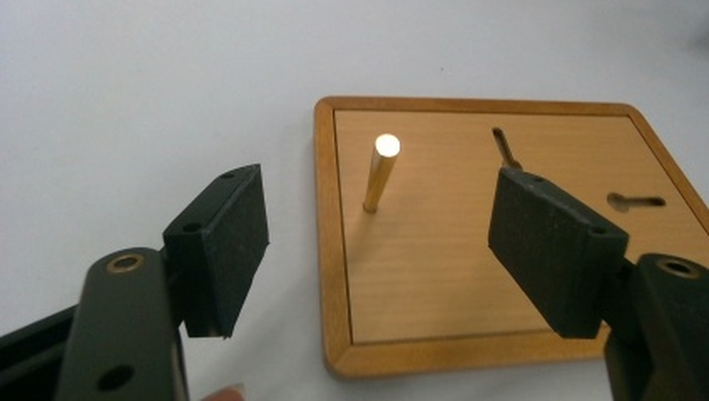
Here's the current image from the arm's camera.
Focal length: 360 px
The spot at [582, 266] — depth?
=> 7 cm
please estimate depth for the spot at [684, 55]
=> 26 cm
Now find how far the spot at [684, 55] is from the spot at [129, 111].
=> 37 cm
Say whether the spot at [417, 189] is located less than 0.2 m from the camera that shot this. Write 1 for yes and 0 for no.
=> 1
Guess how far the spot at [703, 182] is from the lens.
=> 20 cm
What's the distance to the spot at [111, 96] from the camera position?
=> 18 cm
